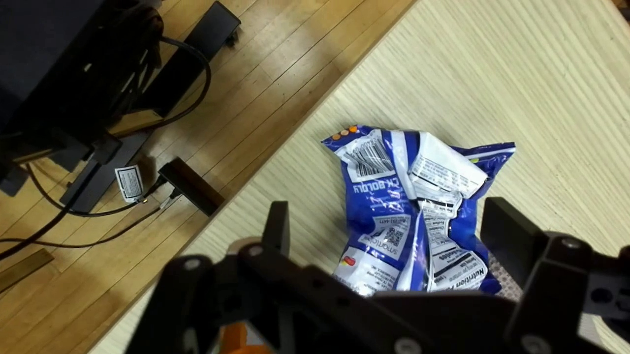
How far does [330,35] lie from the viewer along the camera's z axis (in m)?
0.939

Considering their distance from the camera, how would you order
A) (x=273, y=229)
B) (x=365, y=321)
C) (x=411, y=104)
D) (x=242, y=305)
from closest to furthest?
(x=365, y=321), (x=242, y=305), (x=273, y=229), (x=411, y=104)

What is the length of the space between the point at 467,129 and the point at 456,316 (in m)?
0.217

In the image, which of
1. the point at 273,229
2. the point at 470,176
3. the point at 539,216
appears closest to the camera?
the point at 273,229

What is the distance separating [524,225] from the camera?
130 millimetres

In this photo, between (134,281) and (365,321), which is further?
(134,281)

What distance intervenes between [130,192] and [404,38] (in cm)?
84.0

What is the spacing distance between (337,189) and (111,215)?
905 mm

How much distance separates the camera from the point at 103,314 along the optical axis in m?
1.020

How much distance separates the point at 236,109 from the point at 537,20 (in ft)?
2.577

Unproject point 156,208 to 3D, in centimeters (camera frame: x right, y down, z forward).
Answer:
(-43.6, 9.7, 97.1)

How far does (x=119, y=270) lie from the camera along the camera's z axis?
99.9 cm

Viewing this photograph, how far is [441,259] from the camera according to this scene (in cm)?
23.0

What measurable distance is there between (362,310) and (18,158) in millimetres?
216

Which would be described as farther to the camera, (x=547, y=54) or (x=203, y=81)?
(x=203, y=81)

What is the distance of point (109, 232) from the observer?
97.5 centimetres

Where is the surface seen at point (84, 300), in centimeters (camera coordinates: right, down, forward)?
(-65.3, 35.8, 100.5)

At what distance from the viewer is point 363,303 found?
81mm

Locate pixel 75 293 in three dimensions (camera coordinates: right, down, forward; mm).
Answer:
(-675, 335, 998)

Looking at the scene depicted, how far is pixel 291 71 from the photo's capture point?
94.5 cm

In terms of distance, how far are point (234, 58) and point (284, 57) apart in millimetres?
127

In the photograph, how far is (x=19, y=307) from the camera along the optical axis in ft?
3.240

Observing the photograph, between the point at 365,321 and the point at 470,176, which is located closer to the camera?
the point at 365,321
